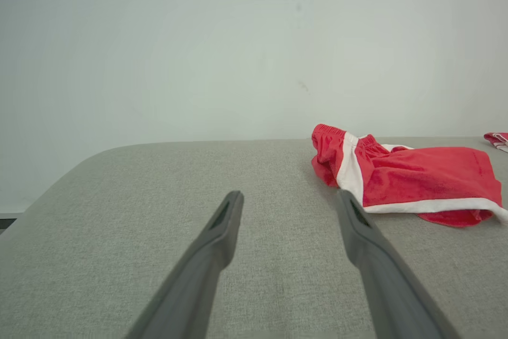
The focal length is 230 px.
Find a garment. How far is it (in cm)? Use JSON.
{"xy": [433, 182], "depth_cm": 25.4}
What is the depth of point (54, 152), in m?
0.60
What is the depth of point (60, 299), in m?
0.19
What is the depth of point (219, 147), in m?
0.42
